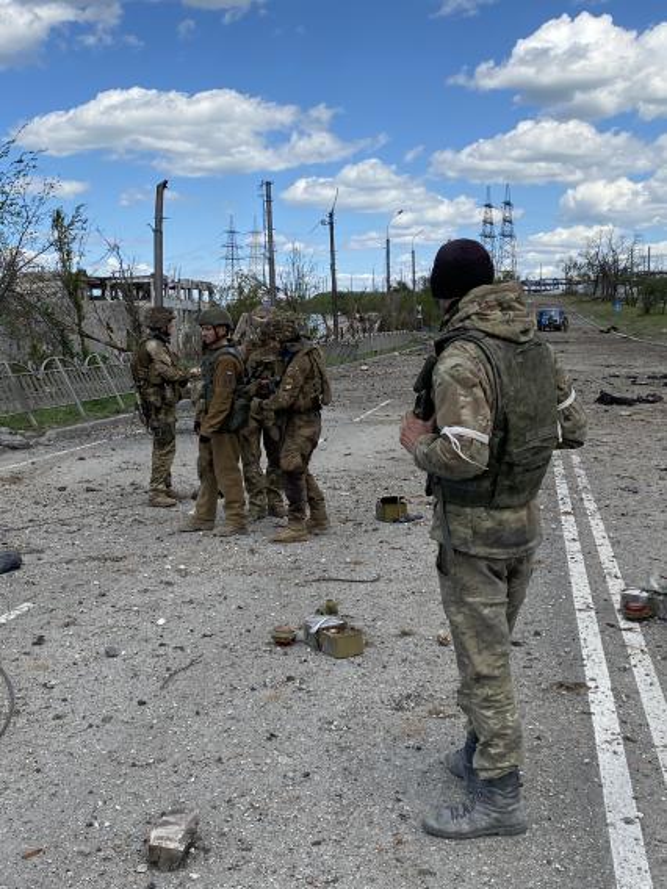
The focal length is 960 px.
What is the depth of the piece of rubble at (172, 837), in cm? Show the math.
Edges: (172, 812), (172, 870)
Physical size ~ 19.3 cm
Size in pixels = 870 - 812 = 58 px
Distance from the camera = focal length * physical size / size in pixels = 960 * 19.3 / 58 = 319.4 cm
